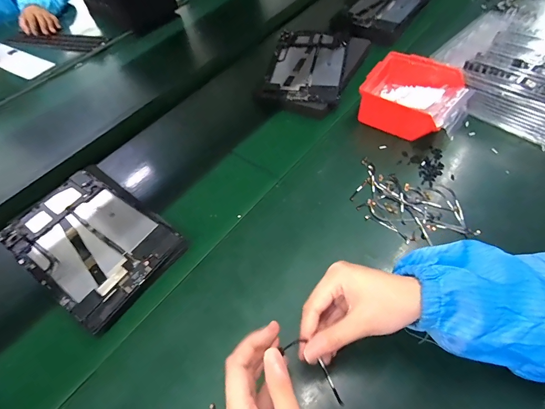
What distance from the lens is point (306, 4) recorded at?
1.447 meters

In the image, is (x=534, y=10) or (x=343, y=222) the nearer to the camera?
(x=343, y=222)

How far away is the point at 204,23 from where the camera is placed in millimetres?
1129

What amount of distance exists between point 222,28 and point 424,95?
2.993 feet

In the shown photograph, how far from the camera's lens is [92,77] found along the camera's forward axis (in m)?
1.040

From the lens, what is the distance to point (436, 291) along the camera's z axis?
0.839 feet

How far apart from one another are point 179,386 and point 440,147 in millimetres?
484

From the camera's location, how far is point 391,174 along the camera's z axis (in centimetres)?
47.1

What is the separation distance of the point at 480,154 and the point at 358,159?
0.625 ft

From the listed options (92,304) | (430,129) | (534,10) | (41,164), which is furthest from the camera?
(41,164)

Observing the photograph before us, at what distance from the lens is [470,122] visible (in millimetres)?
500

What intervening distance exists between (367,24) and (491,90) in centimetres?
31.1

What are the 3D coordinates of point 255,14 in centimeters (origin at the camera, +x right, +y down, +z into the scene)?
(-6.4, -72.0, 119.9)

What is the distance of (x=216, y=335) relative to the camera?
0.366 m

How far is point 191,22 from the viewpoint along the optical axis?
1.111 m

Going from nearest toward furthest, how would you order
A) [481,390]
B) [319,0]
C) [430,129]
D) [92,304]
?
[481,390] → [92,304] → [430,129] → [319,0]

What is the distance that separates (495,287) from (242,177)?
0.358m

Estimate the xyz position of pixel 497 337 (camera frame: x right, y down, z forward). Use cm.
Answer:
(18.3, 10.8, 25.6)

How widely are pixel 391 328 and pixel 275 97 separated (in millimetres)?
437

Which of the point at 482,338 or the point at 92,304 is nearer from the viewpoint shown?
the point at 482,338

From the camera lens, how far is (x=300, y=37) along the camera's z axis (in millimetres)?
671

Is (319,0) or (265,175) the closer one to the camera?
(265,175)

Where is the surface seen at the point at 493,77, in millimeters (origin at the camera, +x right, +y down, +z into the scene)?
(336, -193, 480)
